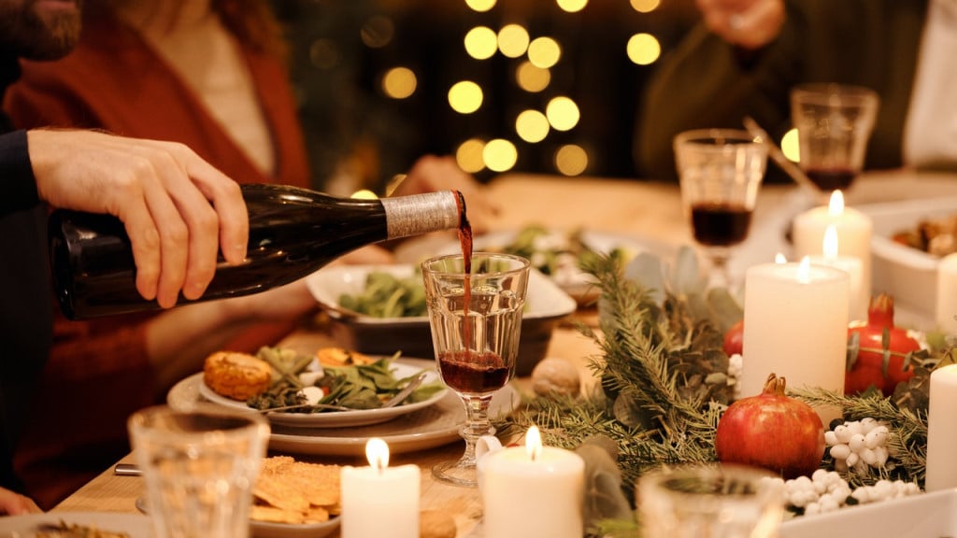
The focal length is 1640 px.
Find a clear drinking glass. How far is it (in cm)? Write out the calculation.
Pixel: (474, 339)
Edges: (464, 485), (479, 253)
Size in pixels = √((479 - 464)² + (485 - 253)²) = 232 px
Actual size ≈ 16.0 cm
Distance from the camera = focal length × actual size / size in pixels = 1640 × 16.0 / 232 = 113.1 cm
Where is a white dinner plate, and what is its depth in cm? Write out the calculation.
Pixel: (356, 437)
Edges: (166, 400), (511, 409)
Size in pixels = √((511 - 166)² + (409 - 400)²) = 345 px
Actual size ≈ 25.0 cm
Distance from the camera = focal length × actual size / size in pixels = 1640 × 25.0 / 345 = 118.8 cm
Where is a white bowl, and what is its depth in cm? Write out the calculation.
Pixel: (417, 328)
Edges: (320, 304), (574, 310)
Size in pixels = √((574 - 320)² + (310 - 304)²) = 254 px
Actual size ≈ 21.7 cm
Distance from the camera = focal length × actual size / size in pixels = 1640 × 21.7 / 254 = 140.1 cm
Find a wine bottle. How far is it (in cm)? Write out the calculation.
Pixel: (268, 257)
Edges: (52, 274), (464, 207)
Size in pixels = √((464 - 52)² + (274 - 207)²) = 417 px
Actual size ≈ 30.0 cm
Distance from the camera = focal length × actual size / size in pixels = 1640 × 30.0 / 417 = 118.0 cm
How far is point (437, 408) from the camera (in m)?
1.251
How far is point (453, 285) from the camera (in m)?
1.118
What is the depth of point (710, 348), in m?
1.202
